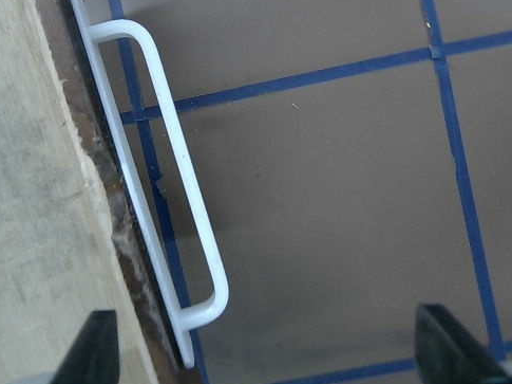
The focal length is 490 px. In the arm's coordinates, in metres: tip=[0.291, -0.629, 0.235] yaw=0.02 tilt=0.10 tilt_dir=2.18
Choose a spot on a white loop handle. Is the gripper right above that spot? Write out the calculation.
White loop handle: pixel (188, 317)
Spot straight below the gripper: (259, 206)
Error right in the picture ≈ -0.040 m
Error up in the picture ≈ -0.038 m
Picture right, in the arm's axes = (cos(yaw), sin(yaw)) = (cos(0.02), sin(0.02)) = (1.000, 0.020)
Picture up, in the arm's axes = (-sin(yaw), cos(yaw)) = (-0.020, 1.000)
Move = error right × picture right + error up × picture up = -0.040 × (1.000, 0.020) + (-0.038) × (-0.020, 1.000) = (-0.039, -0.039) m
Target = tip + move = (0.291, -0.629) + (-0.039, -0.039) = (0.252, -0.668) m
Length of the move = √((-0.039)² + (-0.039)²) = 0.055 m
Lined up (within 0.02 m)? 0.055 ≥ 0.02, so no
